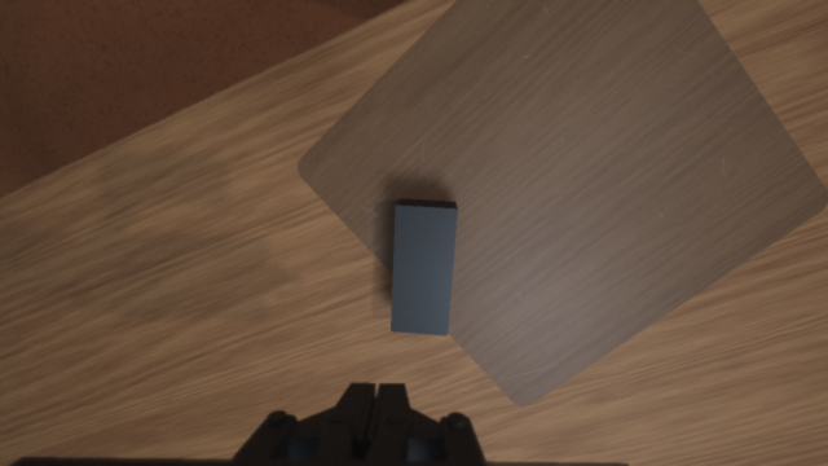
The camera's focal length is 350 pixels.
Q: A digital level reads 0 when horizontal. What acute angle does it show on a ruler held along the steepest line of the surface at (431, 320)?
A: 0°
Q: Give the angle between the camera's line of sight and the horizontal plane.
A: 76°
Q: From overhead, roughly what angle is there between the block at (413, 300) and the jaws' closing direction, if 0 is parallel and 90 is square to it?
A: 87°
